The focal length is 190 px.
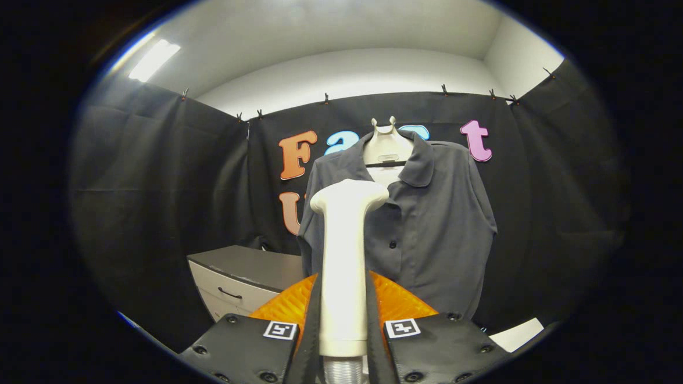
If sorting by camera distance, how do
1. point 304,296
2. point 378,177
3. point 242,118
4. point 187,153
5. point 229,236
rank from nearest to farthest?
point 304,296 < point 378,177 < point 187,153 < point 229,236 < point 242,118

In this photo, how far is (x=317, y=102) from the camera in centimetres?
119.8

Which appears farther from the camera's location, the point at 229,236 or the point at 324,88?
the point at 324,88

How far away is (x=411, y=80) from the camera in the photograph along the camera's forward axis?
1182 mm

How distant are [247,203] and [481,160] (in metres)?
1.52

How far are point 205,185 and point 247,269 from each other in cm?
67.7

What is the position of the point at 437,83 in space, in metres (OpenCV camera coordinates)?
(0.758, -0.993, 1.139)

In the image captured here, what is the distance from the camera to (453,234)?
342 mm

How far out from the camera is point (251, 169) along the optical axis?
1270mm

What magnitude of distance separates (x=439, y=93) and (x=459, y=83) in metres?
0.49

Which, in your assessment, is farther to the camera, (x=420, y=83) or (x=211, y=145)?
(x=420, y=83)

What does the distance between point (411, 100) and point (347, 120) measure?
434 millimetres

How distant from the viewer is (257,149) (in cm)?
127.2

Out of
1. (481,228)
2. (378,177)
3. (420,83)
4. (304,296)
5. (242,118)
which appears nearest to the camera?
(304,296)

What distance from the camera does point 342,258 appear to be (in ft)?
0.41

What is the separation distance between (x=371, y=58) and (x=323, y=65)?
0.44 meters

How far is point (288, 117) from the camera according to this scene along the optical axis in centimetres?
124.1

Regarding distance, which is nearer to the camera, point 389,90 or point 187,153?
point 187,153

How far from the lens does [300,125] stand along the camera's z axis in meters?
1.21

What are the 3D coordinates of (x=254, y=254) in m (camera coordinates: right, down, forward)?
(-0.362, 0.293, 0.693)

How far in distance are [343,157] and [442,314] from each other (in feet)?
1.41

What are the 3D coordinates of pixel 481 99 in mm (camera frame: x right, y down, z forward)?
(916, -706, 849)

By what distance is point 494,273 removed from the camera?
0.73m
